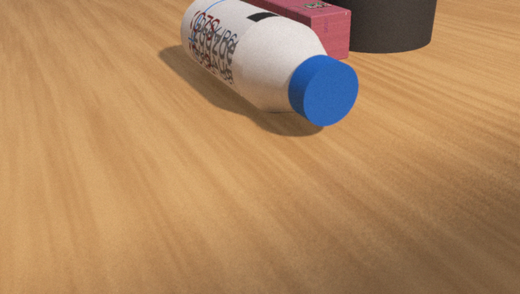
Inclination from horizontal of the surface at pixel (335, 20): 90 degrees
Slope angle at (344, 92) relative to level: 90 degrees
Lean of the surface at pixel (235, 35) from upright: 42 degrees
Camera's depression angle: 30 degrees
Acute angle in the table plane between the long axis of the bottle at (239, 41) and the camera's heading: 27 degrees
